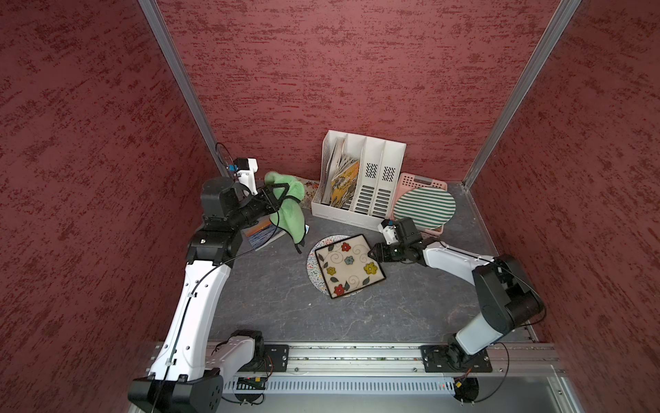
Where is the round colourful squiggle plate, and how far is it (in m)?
(315, 272), 0.925 m
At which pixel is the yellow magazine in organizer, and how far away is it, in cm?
(342, 186), 101.1 cm
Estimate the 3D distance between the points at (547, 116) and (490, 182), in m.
0.357
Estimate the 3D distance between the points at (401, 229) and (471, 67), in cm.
61.4
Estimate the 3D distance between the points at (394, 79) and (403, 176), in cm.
43.5
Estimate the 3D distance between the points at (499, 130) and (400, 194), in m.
0.475
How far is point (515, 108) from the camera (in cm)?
94.0
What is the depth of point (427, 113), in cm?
98.8
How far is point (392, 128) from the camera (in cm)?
103.5
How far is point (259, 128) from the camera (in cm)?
104.6
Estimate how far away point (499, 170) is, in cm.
104.6
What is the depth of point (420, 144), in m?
1.105
